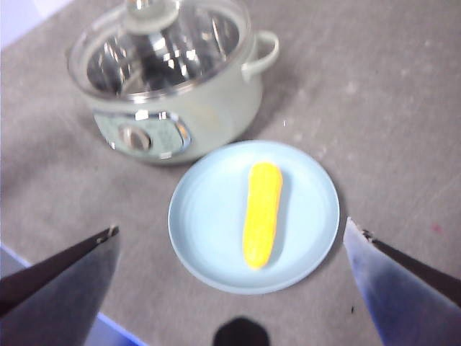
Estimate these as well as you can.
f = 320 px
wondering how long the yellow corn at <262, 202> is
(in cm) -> Looks like 12.8 centimeters.
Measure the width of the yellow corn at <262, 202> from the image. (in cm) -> About 3.5 centimeters across.
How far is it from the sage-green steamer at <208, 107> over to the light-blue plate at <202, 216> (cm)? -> I'd say 13.3 centimeters.
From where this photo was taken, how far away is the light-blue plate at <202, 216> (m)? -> Roughly 0.403 meters from the viewpoint.
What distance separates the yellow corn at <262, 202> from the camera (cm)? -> Approximately 36.6 centimeters.
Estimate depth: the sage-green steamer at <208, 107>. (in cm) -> Roughly 38.0 centimeters.
